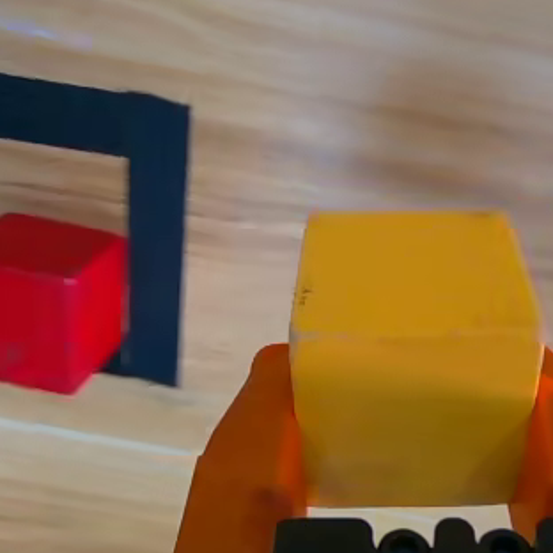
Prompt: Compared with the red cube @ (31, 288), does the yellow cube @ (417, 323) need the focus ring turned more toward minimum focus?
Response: Yes.

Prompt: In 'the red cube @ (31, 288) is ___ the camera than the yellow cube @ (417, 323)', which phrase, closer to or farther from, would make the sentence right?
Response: Farther from.

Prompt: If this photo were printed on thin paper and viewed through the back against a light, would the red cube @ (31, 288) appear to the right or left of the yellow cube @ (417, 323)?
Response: Right.

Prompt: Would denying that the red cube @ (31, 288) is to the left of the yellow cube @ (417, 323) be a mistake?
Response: Yes.

